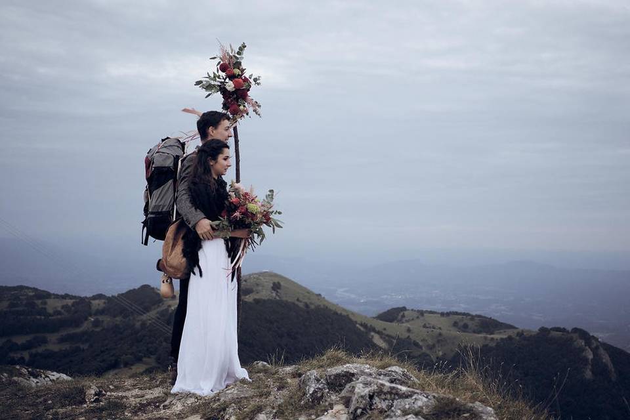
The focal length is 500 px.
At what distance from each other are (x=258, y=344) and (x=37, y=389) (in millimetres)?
32677

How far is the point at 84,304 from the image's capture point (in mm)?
55094

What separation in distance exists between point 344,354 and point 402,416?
2.81 metres

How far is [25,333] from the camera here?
4659 cm

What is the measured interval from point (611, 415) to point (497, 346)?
1660 centimetres

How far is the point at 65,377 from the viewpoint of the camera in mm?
12922

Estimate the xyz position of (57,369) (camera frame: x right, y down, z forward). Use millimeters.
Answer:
(-18654, 11525, 36188)

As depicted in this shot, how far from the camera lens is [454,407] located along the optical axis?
4617 mm

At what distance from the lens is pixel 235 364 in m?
7.23

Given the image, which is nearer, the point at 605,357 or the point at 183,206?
the point at 183,206

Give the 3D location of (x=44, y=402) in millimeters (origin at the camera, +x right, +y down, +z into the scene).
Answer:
(-4135, 2942, 7633)

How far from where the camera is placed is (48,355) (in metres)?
41.3

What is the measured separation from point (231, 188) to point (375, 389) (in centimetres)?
358

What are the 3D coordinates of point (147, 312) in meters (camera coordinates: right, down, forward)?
(-16.87, 10.31, 50.47)

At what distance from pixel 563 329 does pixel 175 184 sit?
67.2 metres

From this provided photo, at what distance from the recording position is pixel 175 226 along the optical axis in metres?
6.92

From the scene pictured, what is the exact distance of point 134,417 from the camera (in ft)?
21.0

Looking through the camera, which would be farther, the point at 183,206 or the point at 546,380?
the point at 546,380

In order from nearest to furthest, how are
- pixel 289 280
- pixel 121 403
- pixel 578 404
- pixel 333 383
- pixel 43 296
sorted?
pixel 333 383 → pixel 121 403 → pixel 578 404 → pixel 43 296 → pixel 289 280

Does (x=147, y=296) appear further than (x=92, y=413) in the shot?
Yes

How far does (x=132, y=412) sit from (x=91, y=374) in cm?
584

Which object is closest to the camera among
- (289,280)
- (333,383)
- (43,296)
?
(333,383)

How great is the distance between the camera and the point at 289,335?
4778 cm
